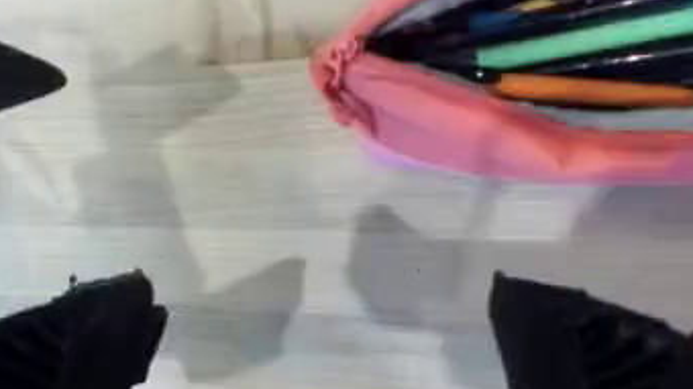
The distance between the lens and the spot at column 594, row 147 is 27.9 centimeters.
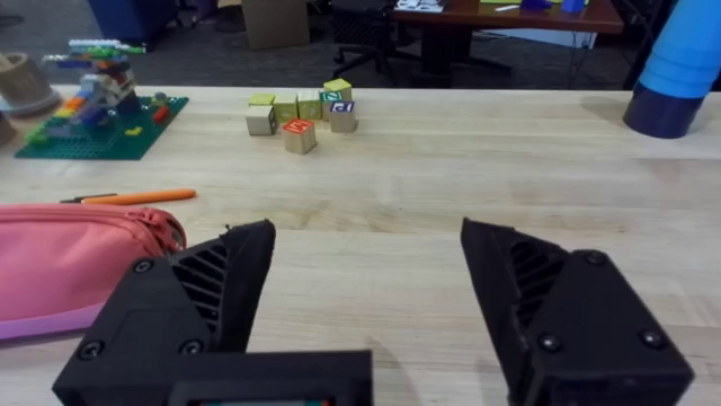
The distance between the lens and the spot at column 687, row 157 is 48.9 centimeters.
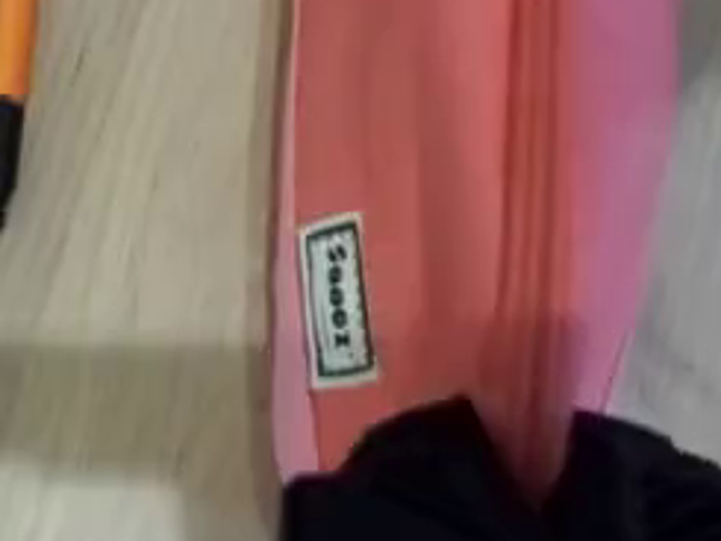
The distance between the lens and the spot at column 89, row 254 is 27.0 centimeters.
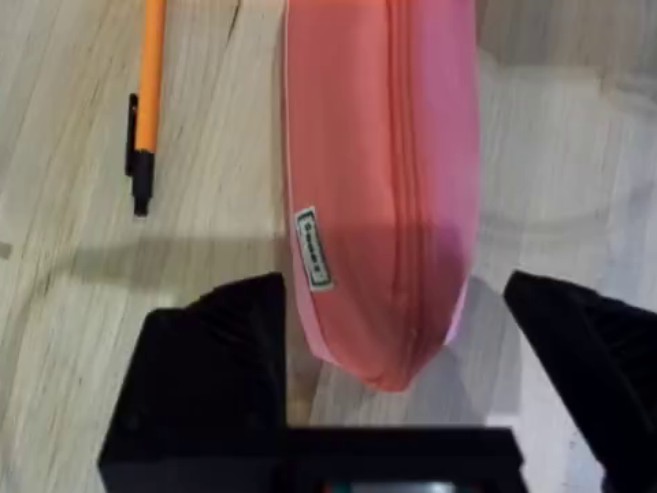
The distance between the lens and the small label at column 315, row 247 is 21.7 centimeters.
